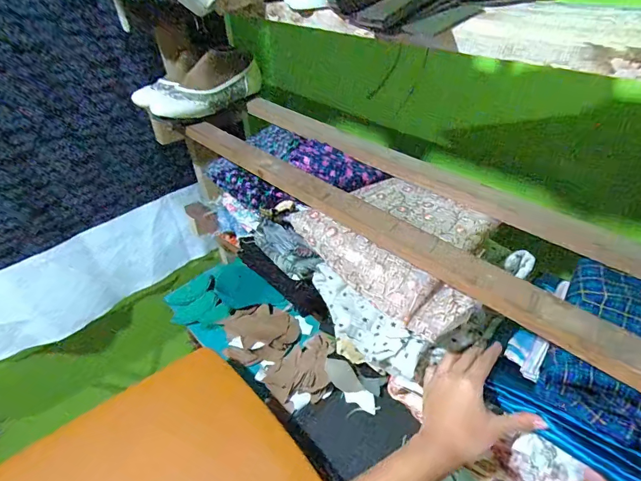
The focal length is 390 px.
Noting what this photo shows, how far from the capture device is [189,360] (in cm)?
79.1

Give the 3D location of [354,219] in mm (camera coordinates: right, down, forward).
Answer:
(43, -27, 491)

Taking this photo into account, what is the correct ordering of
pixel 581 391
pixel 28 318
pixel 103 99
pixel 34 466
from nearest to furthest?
pixel 581 391 < pixel 34 466 < pixel 103 99 < pixel 28 318

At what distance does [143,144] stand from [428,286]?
31.04 inches

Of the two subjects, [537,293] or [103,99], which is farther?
[103,99]

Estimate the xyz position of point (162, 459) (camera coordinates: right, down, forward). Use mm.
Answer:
(-314, 434, 768)

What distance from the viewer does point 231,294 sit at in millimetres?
1019

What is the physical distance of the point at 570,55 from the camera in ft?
0.813

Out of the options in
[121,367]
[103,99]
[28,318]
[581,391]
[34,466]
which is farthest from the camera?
[121,367]

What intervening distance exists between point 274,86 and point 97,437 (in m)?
0.763

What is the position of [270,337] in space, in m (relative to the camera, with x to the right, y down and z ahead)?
(-0.118, 0.230, 0.918)

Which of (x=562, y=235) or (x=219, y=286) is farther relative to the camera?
(x=219, y=286)

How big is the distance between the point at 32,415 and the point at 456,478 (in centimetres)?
102.1

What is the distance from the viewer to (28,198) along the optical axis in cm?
78.9

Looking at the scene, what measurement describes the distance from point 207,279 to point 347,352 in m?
0.638

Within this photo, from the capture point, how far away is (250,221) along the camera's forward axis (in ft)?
2.349

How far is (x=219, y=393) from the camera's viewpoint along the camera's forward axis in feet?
2.636

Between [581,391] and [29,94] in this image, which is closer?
[581,391]

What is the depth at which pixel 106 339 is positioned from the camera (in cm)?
105.2

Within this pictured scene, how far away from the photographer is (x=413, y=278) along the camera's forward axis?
0.446 metres

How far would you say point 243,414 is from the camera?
81.2cm

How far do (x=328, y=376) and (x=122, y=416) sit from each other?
0.401 meters

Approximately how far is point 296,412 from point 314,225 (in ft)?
1.541
